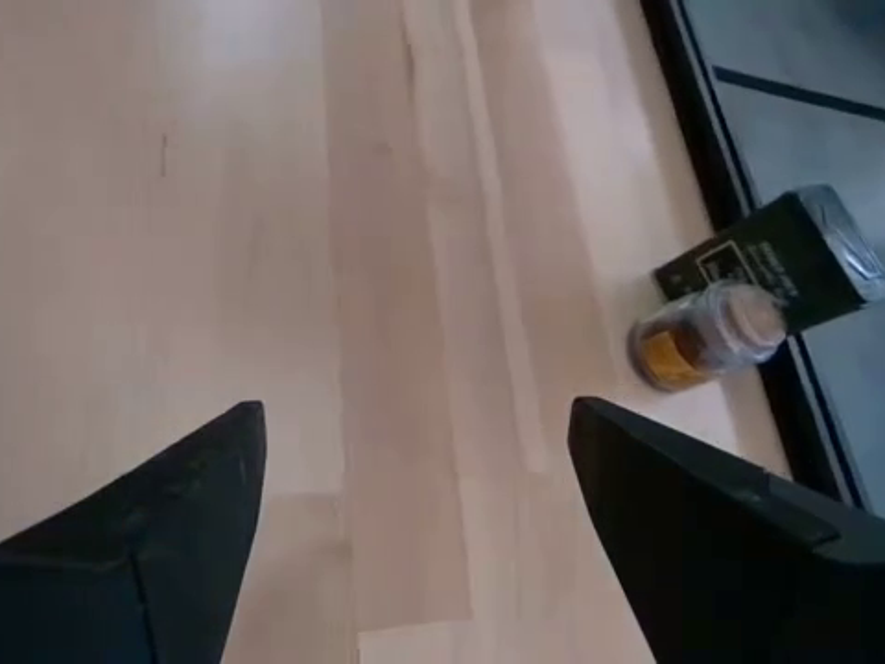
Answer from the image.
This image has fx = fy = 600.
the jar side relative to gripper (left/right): Right.
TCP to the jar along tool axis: 14.7 cm.
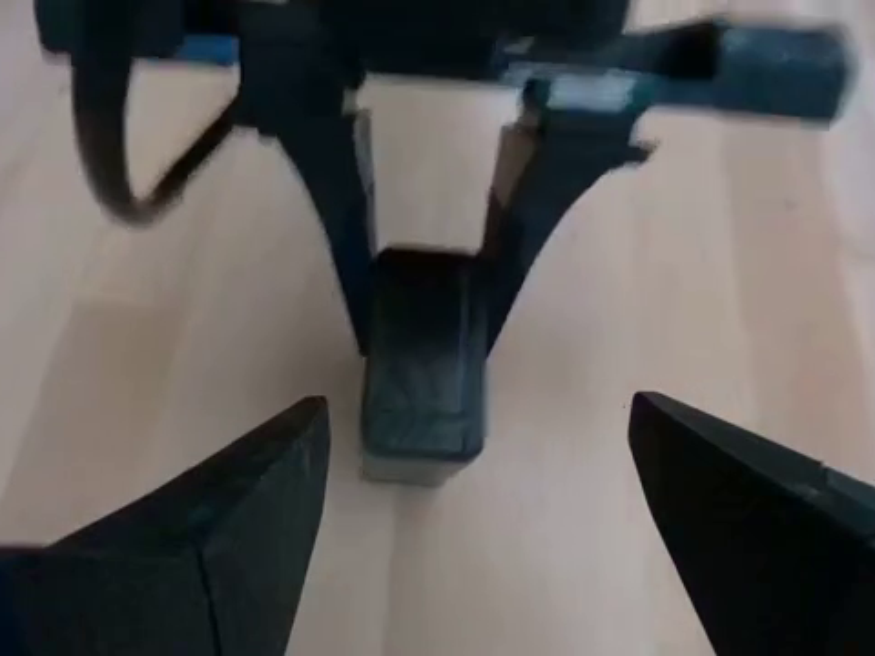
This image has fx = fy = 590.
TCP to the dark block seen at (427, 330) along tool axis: 5.1 cm.
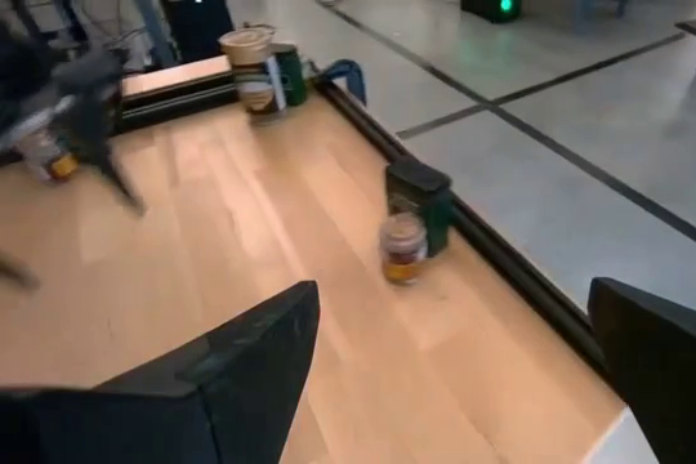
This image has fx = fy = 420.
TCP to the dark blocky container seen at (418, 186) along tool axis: 24.6 cm.
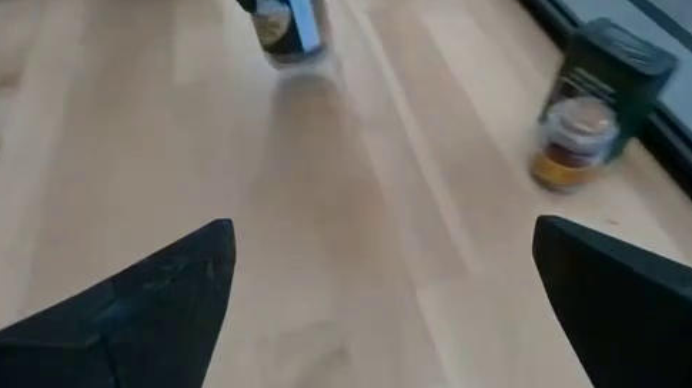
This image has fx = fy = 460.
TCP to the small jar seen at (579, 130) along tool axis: 16.8 cm.
